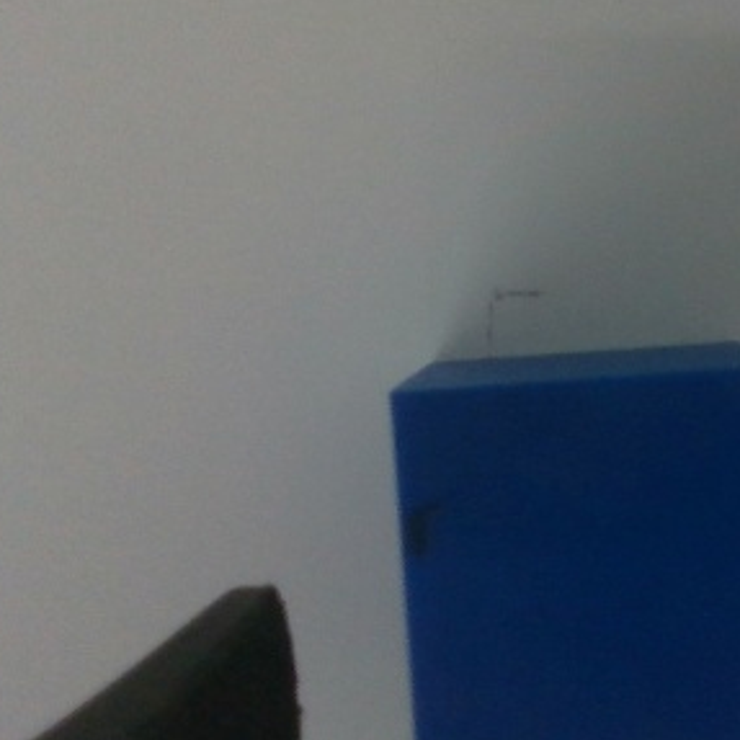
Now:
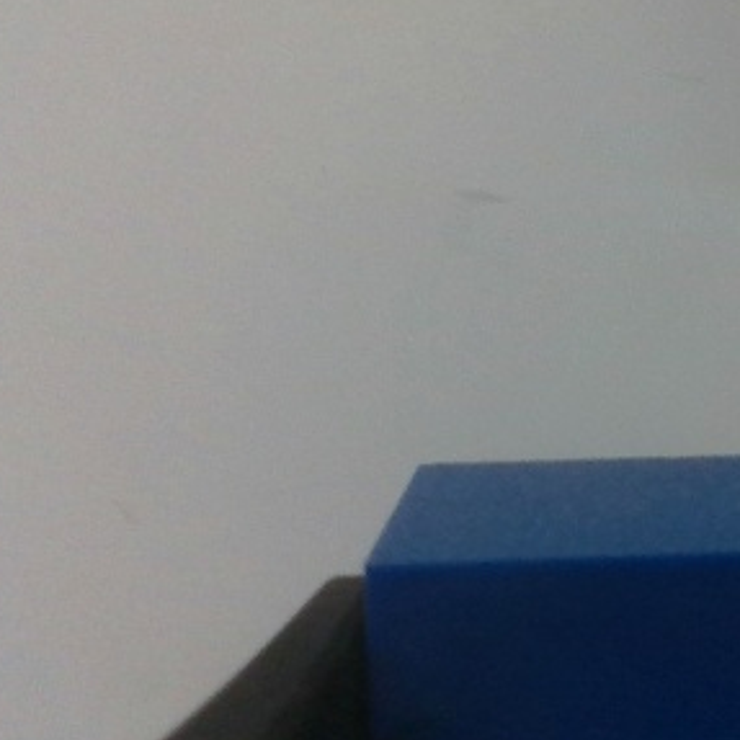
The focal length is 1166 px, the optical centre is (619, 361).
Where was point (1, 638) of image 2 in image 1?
out of view
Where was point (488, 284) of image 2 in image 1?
hidden
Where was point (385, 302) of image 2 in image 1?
hidden
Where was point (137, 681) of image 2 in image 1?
out of view
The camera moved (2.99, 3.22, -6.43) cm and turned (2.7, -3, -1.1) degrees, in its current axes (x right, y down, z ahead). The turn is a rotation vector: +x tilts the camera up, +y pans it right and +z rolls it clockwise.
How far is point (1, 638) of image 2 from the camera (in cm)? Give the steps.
Match in image 1: out of view, so can't triangulate
Depth: about 25.2 cm
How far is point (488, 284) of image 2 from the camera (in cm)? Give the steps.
Match in image 1: hidden, so can't triangulate
Depth: about 25.5 cm
